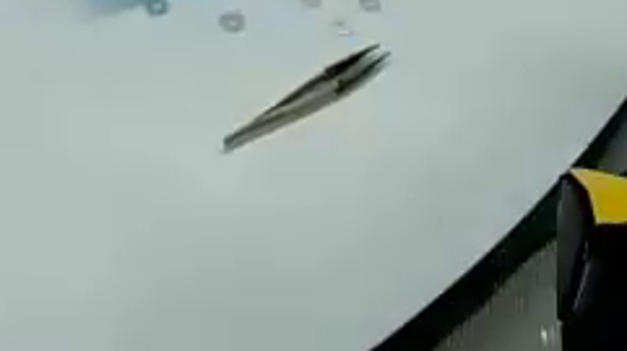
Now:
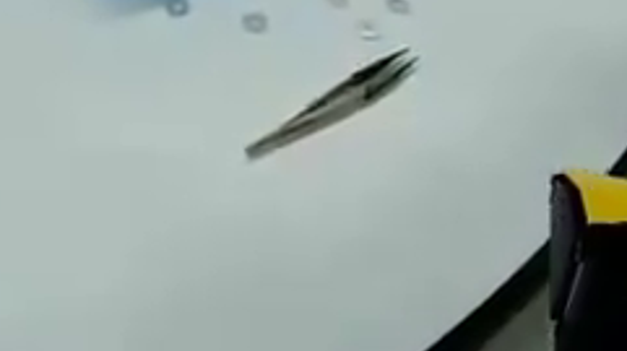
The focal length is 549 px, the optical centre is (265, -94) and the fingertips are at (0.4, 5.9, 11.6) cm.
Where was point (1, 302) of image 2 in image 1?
out of view
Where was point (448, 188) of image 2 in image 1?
[418, 179]
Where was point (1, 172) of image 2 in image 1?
out of view
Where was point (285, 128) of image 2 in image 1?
[259, 121]
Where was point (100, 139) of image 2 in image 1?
[83, 135]
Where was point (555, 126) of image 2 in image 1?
[525, 124]
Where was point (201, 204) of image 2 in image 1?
[180, 196]
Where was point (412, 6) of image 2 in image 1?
[383, 3]
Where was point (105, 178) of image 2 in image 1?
[88, 173]
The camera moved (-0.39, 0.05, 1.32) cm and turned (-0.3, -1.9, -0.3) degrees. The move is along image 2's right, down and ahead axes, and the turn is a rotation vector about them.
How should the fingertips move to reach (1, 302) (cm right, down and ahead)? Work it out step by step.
Same point in image 1: out of view, so can't triangulate
Estimated depth ≈ 16.7 cm
Right of the camera ≈ -11.2 cm
Down from the camera ≈ 16.8 cm
From the fingertips = (right, down, depth) − fingertips = (-11.2, 16.8, 16.7) − (0.4, 5.9, 11.6) = (-11.6, 10.9, 5.1) cm
Between the fingers? no
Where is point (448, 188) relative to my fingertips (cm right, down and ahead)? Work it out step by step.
Same point in image 1: (418, 179)
Lens distortion: too large to triangulate
Estimated depth ≈ 24.1 cm
Right of the camera ≈ 9.3 cm
Down from the camera ≈ 14.3 cm
From the fingertips = (right, down, depth) − fingertips = (9.3, 14.3, 24.1) − (0.4, 5.9, 11.6) = (8.9, 8.4, 12.5) cm
Between the fingers? no
